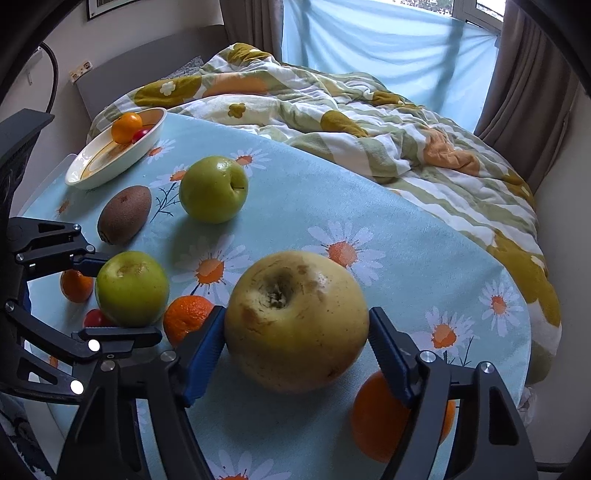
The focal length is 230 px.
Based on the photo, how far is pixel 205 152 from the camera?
0.796 ft

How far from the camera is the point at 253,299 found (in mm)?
89

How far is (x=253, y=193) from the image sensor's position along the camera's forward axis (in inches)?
7.89

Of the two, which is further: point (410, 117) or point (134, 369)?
point (410, 117)

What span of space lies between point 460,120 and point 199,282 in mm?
1465

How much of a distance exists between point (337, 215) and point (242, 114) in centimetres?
65.5

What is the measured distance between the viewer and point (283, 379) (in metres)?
0.080

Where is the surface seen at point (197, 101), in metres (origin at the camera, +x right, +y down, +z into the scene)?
(-0.373, -0.572, 0.661)

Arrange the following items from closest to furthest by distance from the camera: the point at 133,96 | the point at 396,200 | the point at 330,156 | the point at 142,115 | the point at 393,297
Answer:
the point at 393,297, the point at 396,200, the point at 142,115, the point at 330,156, the point at 133,96

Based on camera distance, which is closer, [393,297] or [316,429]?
[316,429]

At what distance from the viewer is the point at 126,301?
0.327 feet

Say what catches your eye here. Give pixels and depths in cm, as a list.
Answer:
- red tomato (139,134): 23.7 cm
- big yellow apple (296,319): 8.0 cm
- bowl (110,163): 19.1 cm

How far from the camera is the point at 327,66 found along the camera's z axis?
109.8 cm

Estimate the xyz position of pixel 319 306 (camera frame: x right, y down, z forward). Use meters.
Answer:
(0.008, 0.020, 0.081)

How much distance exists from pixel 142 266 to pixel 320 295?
0.105 meters

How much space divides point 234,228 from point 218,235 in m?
0.014

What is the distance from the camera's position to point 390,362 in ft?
0.252

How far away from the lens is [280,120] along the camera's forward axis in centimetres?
62.4
